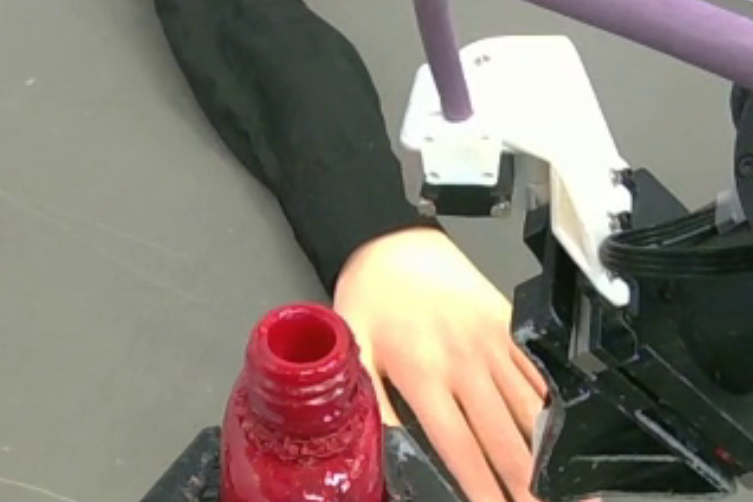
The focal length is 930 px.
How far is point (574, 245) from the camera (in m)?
0.25
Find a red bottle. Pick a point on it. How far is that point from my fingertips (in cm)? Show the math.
Where the fingertips would meet: at (304, 450), depth ≈ 14.9 cm
Red bottle: at (304, 484), depth ≈ 10.2 cm
Forward = object depth - fingertip depth = 10.2 - 14.9 = -4.7 cm
Right of the fingertips ≈ 0.0 cm
Down from the fingertips ≈ -0.2 cm
Straight-line distance = √(forward² + right² + down²) = √((-4.7)² + 0.0² + (-0.2)²) = 4.7 cm
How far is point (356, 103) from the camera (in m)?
0.49
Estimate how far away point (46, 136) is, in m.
0.55
